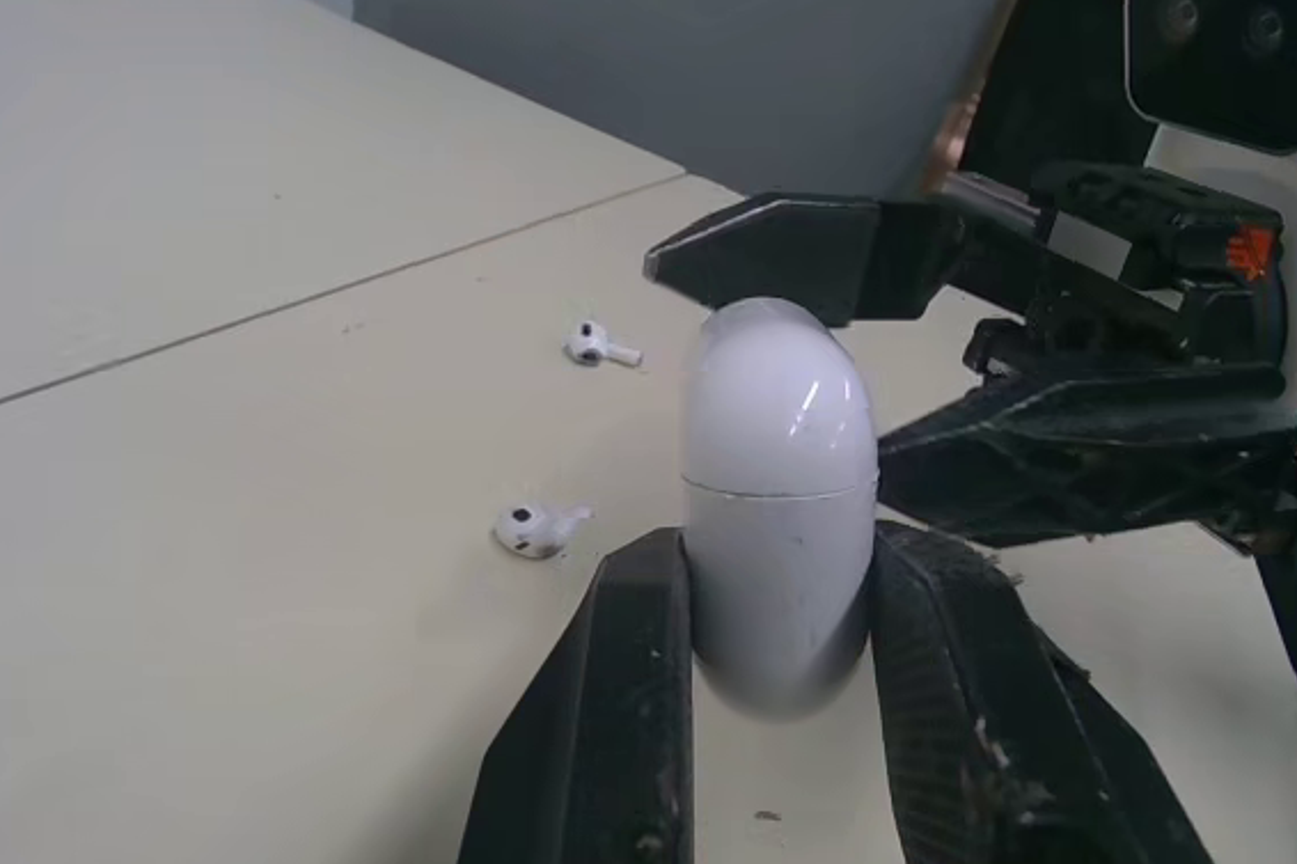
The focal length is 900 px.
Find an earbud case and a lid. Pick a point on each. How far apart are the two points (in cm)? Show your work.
Earbud case: at (773, 532), depth ≈ 8.3 cm
Lid: at (773, 388), depth ≈ 8.5 cm
Offset across the image ≈ 1.3 cm
Depth offset = 8.5 - 8.3 = 0.2 cm
Total distance = √(offset across the image² + depth offset²) = √(1.3² + 0.2²) = 1.3 cm
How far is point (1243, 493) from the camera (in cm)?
14.2
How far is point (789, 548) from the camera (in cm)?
8.3
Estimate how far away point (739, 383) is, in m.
0.09
